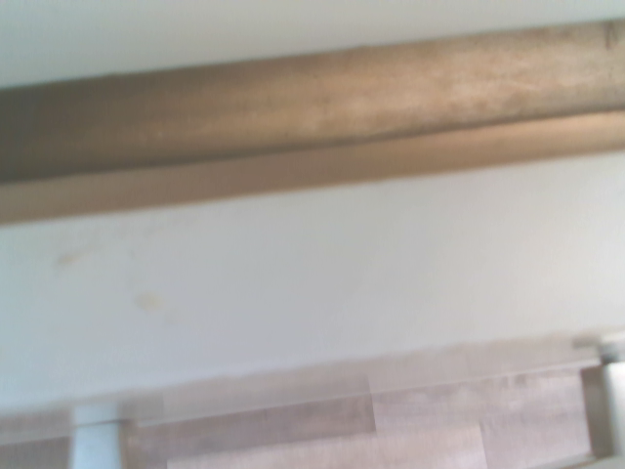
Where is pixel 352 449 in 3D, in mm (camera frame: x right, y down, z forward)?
(57, 327, 883)

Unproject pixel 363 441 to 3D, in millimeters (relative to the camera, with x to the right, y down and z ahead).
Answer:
(75, 316, 888)

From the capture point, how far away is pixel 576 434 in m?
0.90

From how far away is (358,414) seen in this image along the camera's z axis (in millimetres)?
900

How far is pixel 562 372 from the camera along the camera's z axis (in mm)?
923

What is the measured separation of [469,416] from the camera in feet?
2.96

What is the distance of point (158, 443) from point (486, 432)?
48.8 centimetres

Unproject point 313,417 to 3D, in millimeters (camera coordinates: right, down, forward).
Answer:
(0, 284, 897)

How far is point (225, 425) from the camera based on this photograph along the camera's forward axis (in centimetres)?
88.9

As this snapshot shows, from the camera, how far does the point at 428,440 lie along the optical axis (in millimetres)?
890

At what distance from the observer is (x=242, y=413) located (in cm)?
89.7

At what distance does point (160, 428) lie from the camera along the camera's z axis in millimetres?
886

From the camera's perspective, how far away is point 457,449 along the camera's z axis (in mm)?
887
